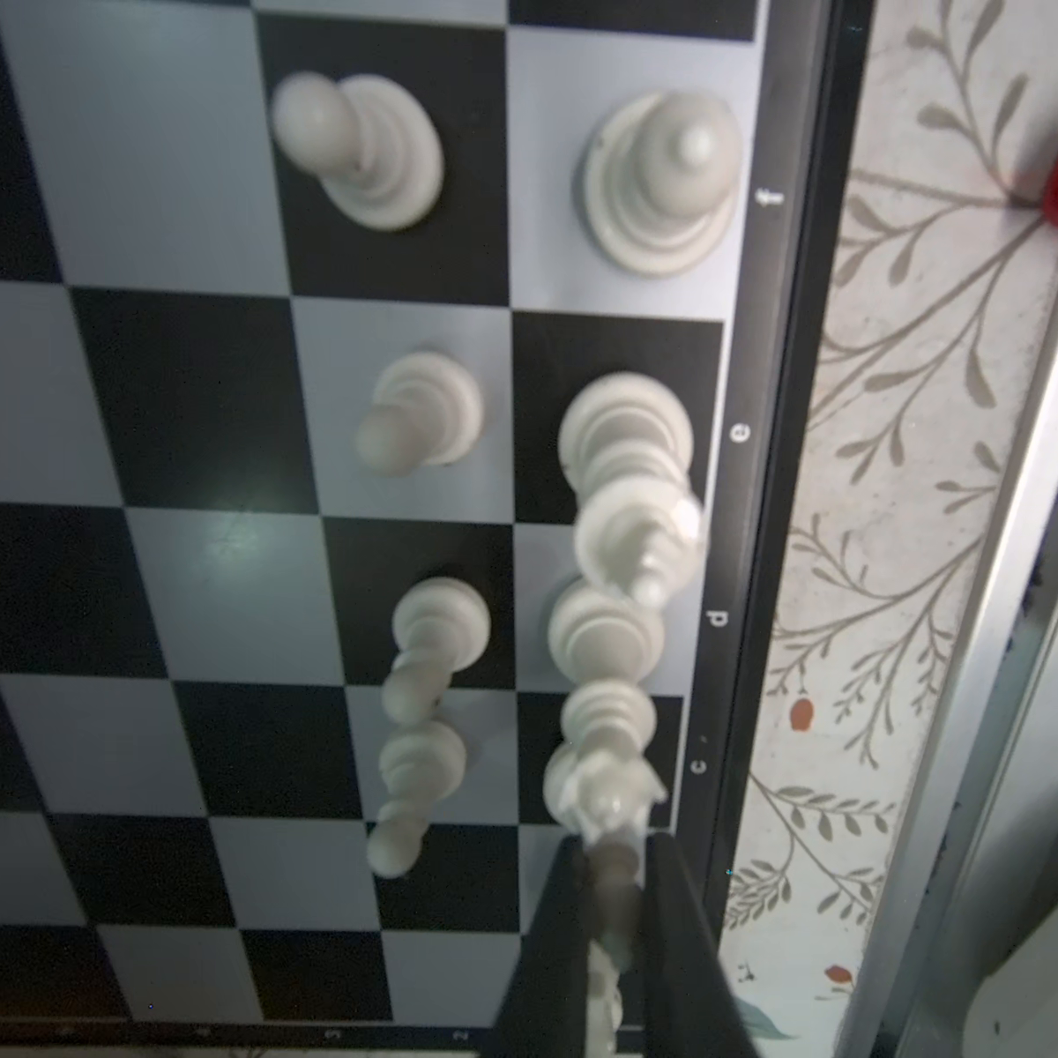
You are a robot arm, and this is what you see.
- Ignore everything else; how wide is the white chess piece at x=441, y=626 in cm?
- 2.2 cm.
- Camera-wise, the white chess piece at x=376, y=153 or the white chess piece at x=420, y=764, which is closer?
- The white chess piece at x=376, y=153.
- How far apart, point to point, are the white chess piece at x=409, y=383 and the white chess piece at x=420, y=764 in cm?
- 6.4 cm.
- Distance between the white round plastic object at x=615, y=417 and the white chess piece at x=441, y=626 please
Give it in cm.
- 4.3 cm.
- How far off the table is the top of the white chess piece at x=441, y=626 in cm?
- 4.1 cm.
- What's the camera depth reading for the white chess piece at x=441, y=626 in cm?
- 9.6 cm.
